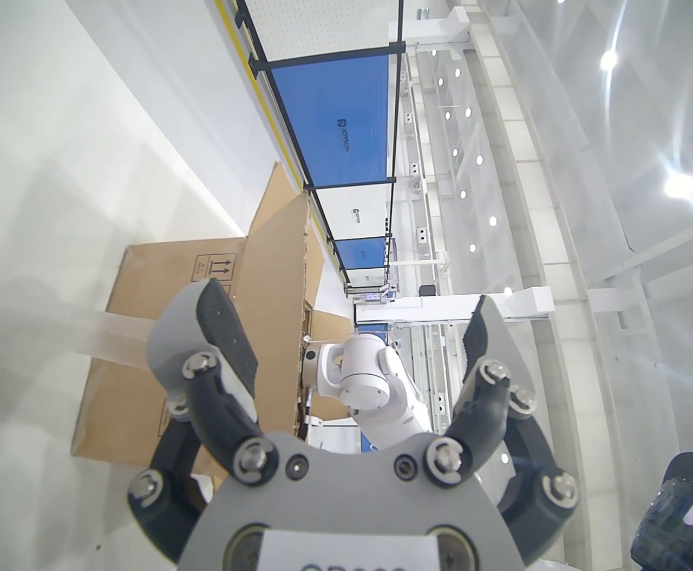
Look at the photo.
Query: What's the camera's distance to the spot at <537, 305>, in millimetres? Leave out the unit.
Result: 4260
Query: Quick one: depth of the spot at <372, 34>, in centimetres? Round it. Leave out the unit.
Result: 171
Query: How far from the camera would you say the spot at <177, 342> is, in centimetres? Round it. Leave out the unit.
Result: 8
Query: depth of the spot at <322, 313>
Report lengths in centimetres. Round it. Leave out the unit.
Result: 59
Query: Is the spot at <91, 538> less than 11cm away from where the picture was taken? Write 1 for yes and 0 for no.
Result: 0
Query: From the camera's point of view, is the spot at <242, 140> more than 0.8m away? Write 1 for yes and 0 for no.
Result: 1
